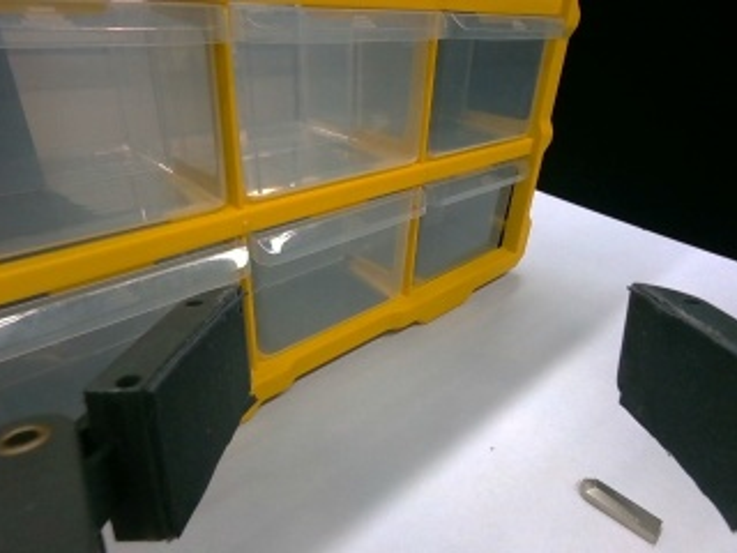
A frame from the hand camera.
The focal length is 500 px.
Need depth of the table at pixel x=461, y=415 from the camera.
Close to 28.8 cm.
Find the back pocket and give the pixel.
I don't see the back pocket anywhere in the frame.
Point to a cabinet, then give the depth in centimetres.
x=254, y=173, 23.3 cm
